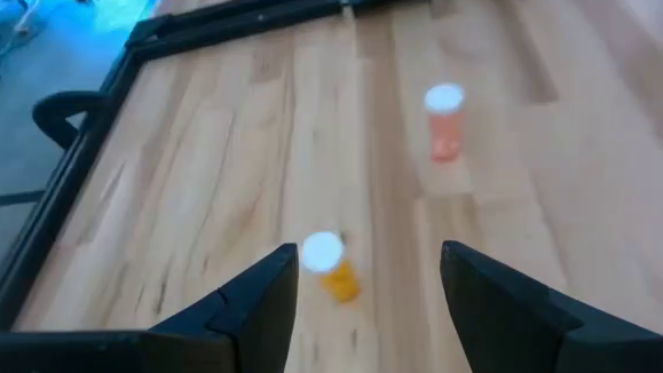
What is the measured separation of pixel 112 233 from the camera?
36.1cm

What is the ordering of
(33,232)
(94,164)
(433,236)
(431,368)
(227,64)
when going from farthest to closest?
(227,64), (94,164), (33,232), (433,236), (431,368)

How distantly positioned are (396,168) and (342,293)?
11.9cm

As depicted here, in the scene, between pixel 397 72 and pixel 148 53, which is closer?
pixel 397 72

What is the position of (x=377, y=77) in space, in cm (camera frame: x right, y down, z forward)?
(4.8, -11.5, 39.2)

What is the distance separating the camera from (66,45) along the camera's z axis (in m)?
2.77

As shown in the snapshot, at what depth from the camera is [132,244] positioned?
346 mm

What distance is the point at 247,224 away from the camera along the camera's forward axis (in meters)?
0.32

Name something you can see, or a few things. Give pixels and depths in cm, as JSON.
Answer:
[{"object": "orange bottle", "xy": [331, 266], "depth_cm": 21.2}]

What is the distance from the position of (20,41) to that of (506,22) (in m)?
3.93

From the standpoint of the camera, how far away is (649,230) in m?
0.23

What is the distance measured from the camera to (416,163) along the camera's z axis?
0.32 m

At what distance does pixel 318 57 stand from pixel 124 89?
0.27 m

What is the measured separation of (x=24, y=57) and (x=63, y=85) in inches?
32.00

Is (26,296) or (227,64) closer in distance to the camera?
(26,296)

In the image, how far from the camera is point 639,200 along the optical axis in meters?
0.25

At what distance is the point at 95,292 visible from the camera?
324 mm

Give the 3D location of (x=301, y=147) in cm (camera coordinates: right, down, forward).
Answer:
(-2.9, -3.8, 36.1)
